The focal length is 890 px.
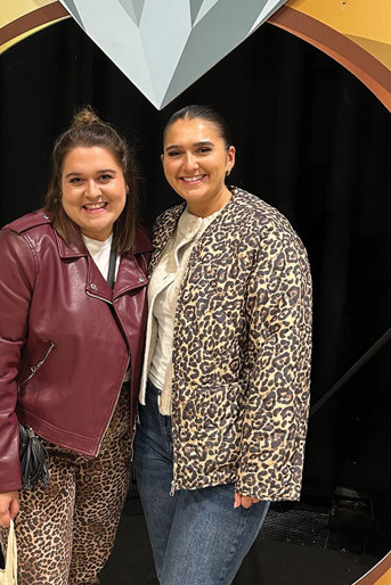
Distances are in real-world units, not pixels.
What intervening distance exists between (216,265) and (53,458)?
1.73 ft

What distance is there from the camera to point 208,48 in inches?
73.2

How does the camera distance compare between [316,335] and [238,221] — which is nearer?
[238,221]

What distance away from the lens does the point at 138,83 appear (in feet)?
6.17

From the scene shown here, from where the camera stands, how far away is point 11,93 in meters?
3.28

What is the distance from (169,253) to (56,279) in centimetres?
25

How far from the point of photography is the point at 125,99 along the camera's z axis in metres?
3.18

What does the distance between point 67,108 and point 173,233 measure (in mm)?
1567

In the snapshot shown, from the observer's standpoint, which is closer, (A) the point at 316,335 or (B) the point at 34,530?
(B) the point at 34,530

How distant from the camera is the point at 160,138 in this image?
318cm

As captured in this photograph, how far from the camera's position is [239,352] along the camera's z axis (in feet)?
5.56

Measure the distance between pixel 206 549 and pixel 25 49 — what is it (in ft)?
7.08

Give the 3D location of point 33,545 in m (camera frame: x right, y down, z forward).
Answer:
(-0.33, 0.52, 1.80)

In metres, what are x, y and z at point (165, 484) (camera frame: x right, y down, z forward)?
(-0.06, 0.41, 1.89)

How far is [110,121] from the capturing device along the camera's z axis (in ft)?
10.6

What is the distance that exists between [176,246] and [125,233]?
106mm

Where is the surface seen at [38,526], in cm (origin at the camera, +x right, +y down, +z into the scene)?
(-32, 48, 181)

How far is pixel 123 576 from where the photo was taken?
2683 mm

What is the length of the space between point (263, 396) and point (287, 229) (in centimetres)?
32

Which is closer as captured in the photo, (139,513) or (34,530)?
(34,530)

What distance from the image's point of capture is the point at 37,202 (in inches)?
132
